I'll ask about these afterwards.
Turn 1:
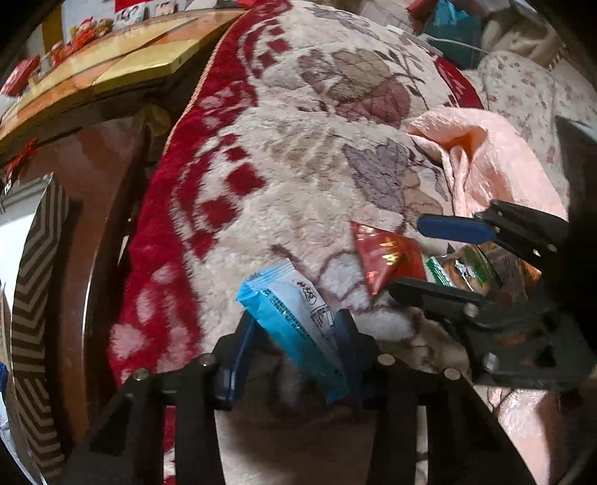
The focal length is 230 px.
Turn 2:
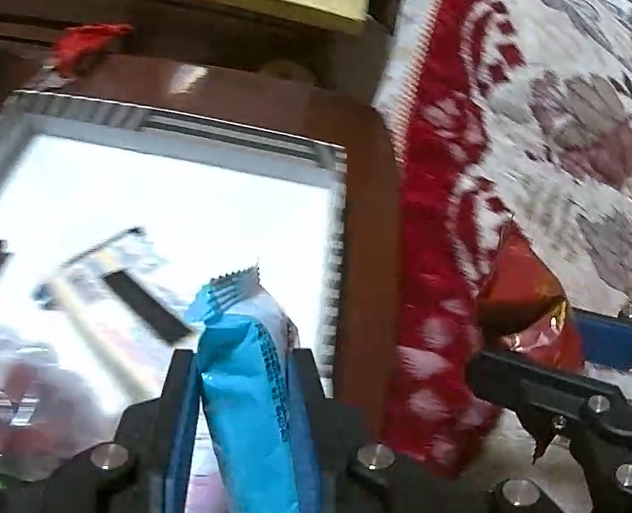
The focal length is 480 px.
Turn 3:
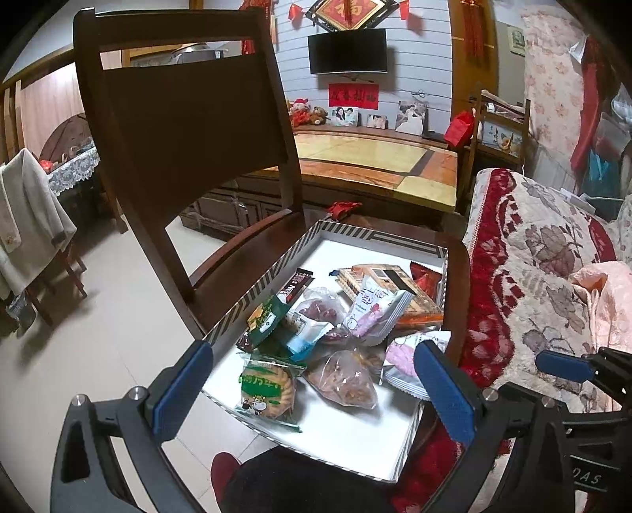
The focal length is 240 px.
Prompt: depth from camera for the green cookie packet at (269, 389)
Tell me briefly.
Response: 0.189 m from the camera.

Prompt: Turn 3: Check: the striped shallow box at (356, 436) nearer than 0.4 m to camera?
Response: yes

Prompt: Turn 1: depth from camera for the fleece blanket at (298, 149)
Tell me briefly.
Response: It's about 0.188 m away.

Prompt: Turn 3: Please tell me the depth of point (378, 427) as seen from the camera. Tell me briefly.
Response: Roughly 0.185 m.

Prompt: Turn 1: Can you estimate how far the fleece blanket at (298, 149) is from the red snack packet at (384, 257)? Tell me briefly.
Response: About 0.124 m, straight-line.

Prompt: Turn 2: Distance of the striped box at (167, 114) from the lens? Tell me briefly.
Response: 0.280 m or so.

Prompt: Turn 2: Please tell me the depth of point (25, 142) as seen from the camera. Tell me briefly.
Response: I'd say 0.281 m.

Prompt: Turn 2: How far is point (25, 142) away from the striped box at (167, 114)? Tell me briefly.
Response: ~0.107 m

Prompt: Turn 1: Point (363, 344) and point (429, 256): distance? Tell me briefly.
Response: Roughly 0.132 m in a straight line.

